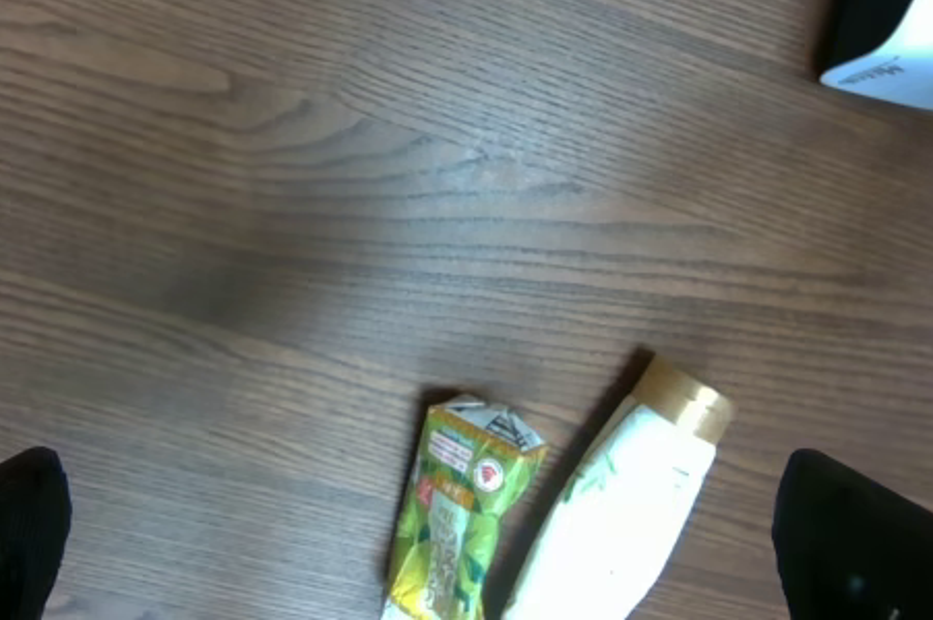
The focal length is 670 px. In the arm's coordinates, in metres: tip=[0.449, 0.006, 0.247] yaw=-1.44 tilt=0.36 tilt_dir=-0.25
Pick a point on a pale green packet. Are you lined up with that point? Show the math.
Pale green packet: at (478, 451)
Going straight down, the gripper lands at: (340, 257)
Error right in the image ≈ 0.062 m
Error up in the image ≈ -0.086 m
Image right, in the arm's axes = (cos(yaw), sin(yaw)) = (cos(-1.44), sin(-1.44)) = (0.130, -0.991)
Image up, in the arm's axes = (-sin(yaw), cos(yaw)) = (0.991, 0.130)
Move = error right * image right + error up * image up = 0.062 * (0.130, -0.991) + (-0.086) * (0.991, 0.130) = (-0.077, -0.073) m
Target = tip + move = (0.449, 0.006) + (-0.077, -0.073) = (0.372, -0.067) m
Distance to move = sqrt((-0.077)^2 + (-0.073)^2) = 0.106 m
Lined up (within 0.02 m)? 0.106 >= 0.02, so no
